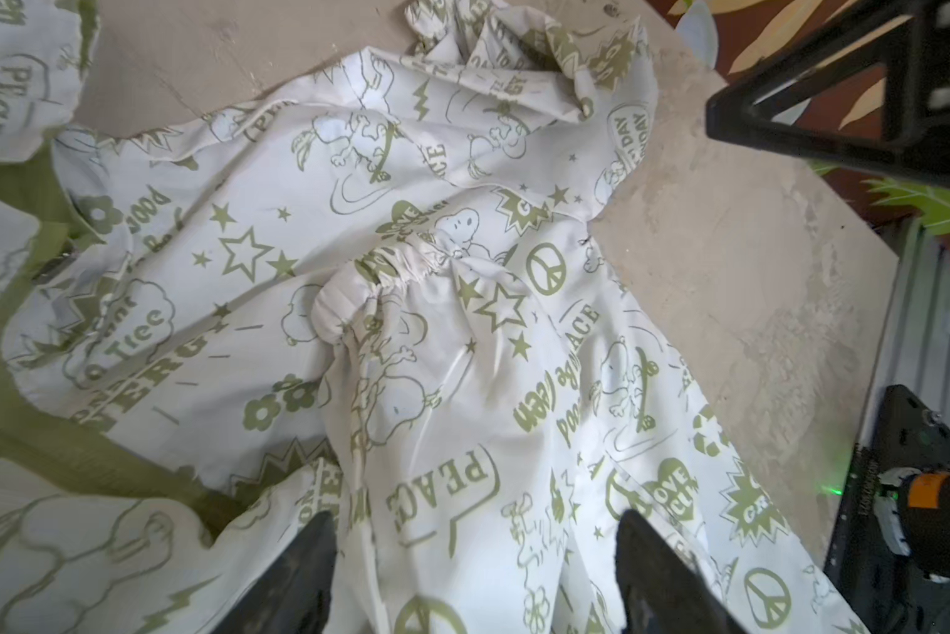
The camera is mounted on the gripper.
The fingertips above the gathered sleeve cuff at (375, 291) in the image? no
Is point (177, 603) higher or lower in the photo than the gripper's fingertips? lower
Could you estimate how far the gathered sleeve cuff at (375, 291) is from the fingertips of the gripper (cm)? 12.5 cm
